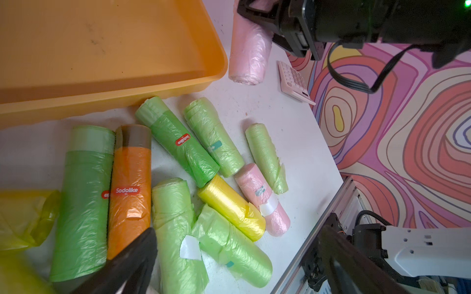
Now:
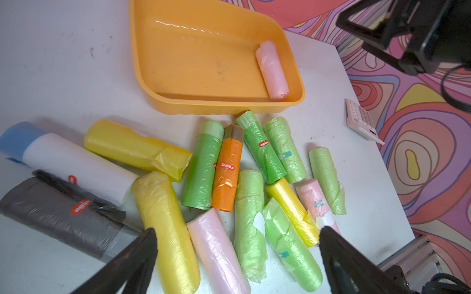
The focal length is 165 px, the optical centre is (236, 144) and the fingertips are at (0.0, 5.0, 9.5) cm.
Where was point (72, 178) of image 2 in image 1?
out of view
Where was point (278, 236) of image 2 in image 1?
[217, 249]
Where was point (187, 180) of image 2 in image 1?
[55, 235]
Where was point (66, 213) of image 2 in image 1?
out of view
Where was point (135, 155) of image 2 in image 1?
out of view
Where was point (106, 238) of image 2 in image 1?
out of view
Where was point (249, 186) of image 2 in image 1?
[167, 207]
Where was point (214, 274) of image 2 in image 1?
out of view
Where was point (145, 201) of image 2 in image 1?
out of view
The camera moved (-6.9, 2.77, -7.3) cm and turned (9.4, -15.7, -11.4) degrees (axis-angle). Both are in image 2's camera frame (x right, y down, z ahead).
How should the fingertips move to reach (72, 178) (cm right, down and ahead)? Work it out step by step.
Same point in image 1: out of view, so can't triangulate
Estimated depth ≈ 20.5 cm
Right of the camera ≈ -20.4 cm
Down from the camera ≈ 4.0 cm
Offset = (right, down, depth) − fingertips = (-20.4, 4.0, 20.5) − (0.0, 5.0, 9.5) = (-20.4, -1.0, 11.0) cm
If I closed now, would that point be between the fingertips? no
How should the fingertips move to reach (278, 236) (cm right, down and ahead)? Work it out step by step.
Same point in image 1: (217, 249)
Lens distortion: small
Without the rotation = (217, 249) rotated by (-9.4, 15.7, 11.4) degrees = (237, 288)
Shift in y = 288 − 236 = 52 px
Pixels from centre = 288 − 144 = 144 px
Depth = (focal length × move down − pixels from centre × move ahead) ÷ shift = (165 × 2.77 − 144 × (-7.3)) ÷ 52 = (457.05 − (-1051.2)) ÷ 52 = 1508.25 ÷ 52 = 29.0 cm
Right of the camera ≈ 7.4 cm
Down from the camera ≈ 15.1 cm
Offset = (right, down, depth) − fingertips = (7.4, 15.1, 29.0) − (0.0, 5.0, 9.5) = (7.4, 10.1, 19.5) cm
If I closed now, would that point be between the fingertips? no
